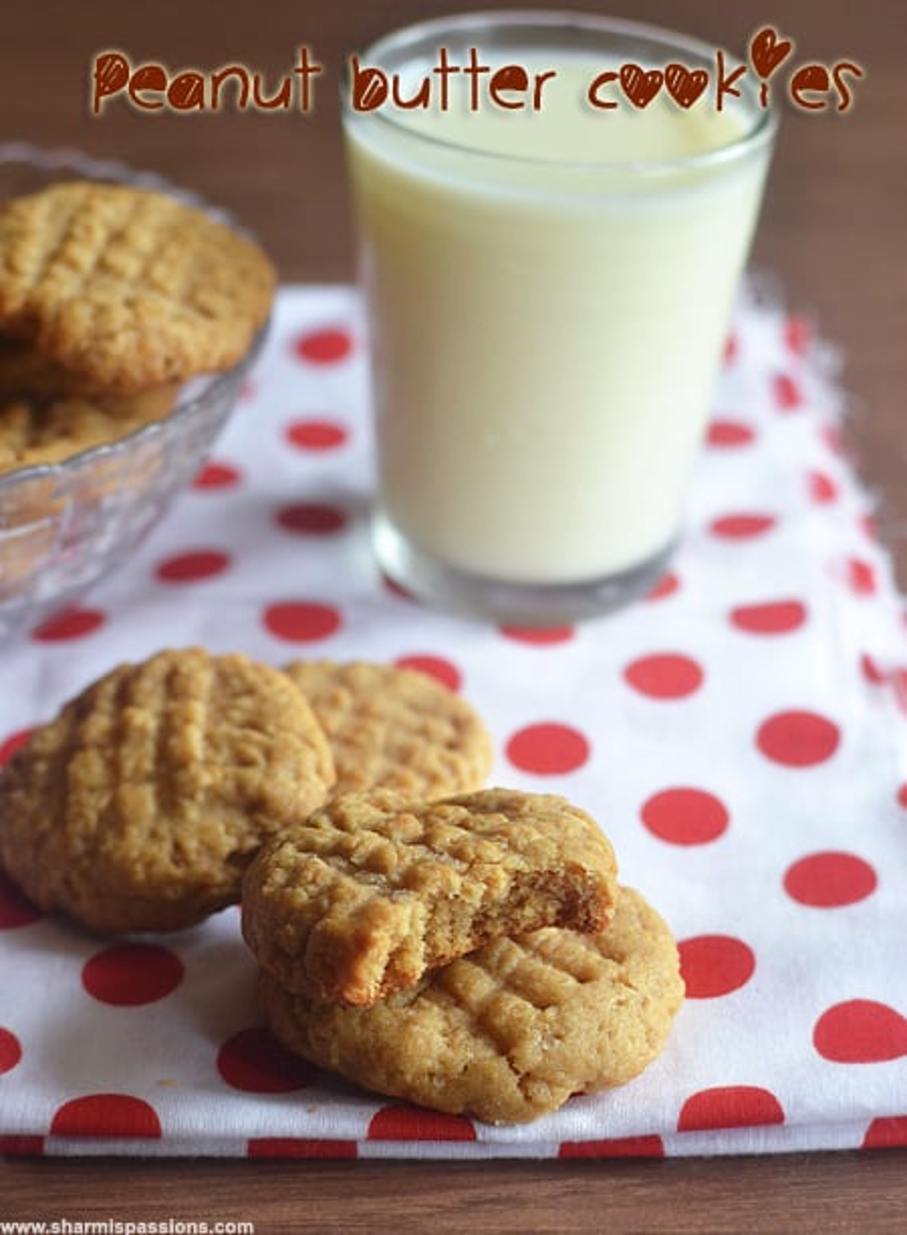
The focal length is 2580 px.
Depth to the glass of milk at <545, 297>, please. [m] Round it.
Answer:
0.42 m.
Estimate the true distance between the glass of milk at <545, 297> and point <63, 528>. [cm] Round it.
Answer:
9 cm.
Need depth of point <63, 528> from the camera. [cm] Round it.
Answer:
42 cm.
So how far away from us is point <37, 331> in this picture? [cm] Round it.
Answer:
42 cm.
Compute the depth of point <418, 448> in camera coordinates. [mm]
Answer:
456 mm.
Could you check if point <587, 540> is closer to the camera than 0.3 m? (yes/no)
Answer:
No.
